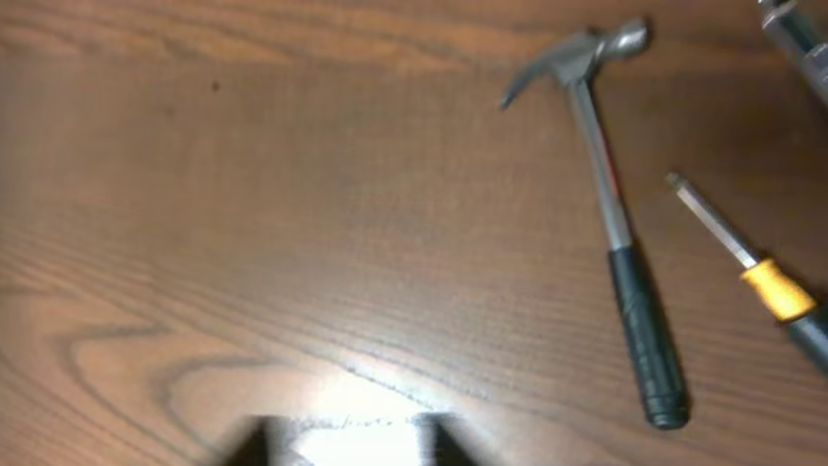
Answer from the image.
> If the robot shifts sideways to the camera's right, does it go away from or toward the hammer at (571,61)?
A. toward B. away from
A
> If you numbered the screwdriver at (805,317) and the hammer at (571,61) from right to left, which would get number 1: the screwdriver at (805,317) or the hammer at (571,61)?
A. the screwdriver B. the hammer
A
